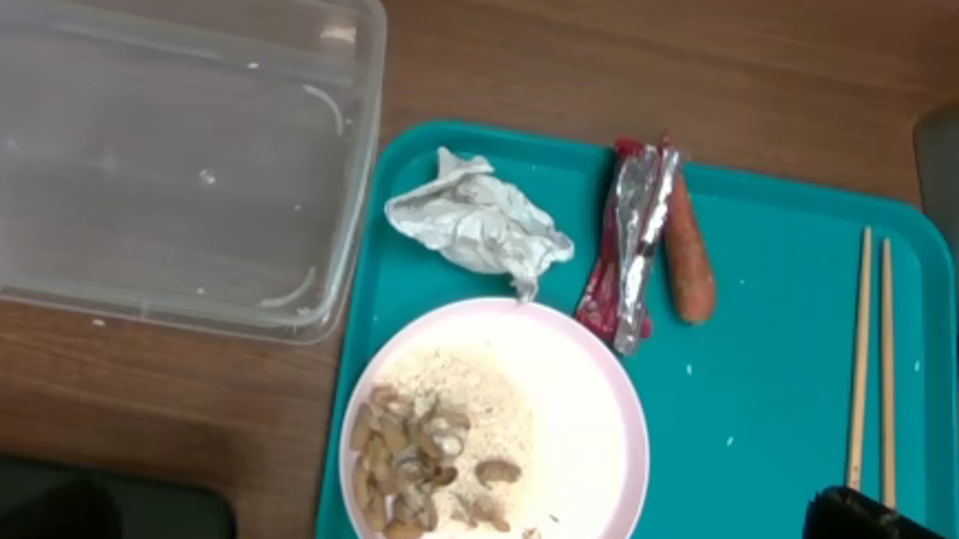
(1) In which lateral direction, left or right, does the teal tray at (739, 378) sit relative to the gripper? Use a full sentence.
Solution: Compared with the jaws, the teal tray at (739, 378) is off to the right.
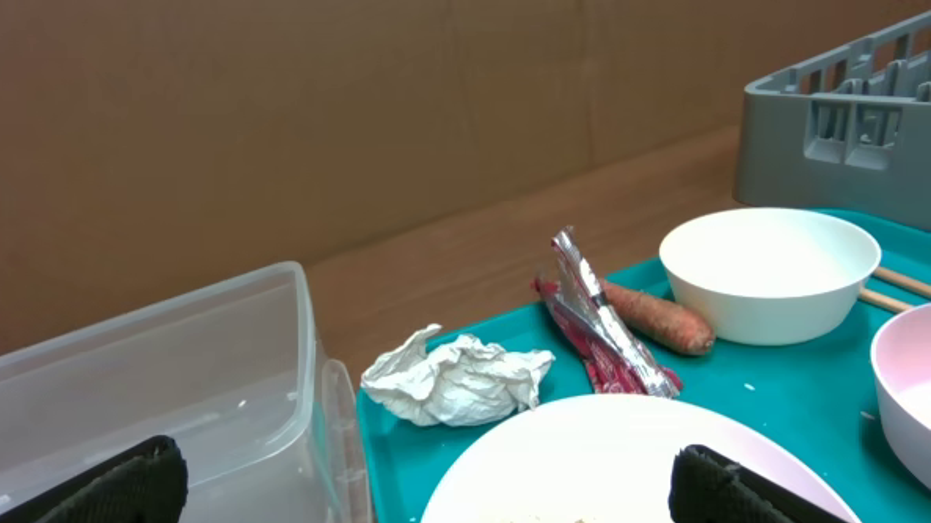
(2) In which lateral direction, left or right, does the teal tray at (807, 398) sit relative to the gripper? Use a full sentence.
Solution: Compared with the jaws, the teal tray at (807, 398) is off to the right.
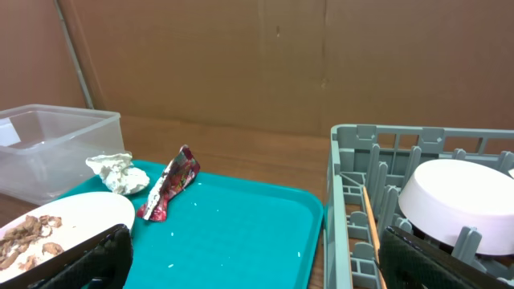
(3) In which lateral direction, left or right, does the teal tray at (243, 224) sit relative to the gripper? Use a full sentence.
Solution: Compared with the jaws, the teal tray at (243, 224) is off to the left.
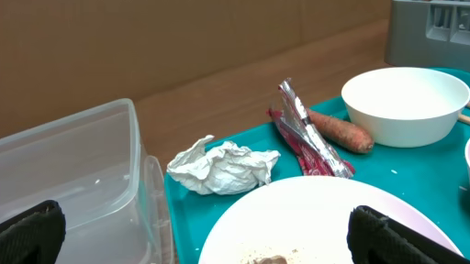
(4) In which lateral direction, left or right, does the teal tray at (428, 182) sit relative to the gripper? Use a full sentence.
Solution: Compared with the jaws, the teal tray at (428, 182) is off to the right.
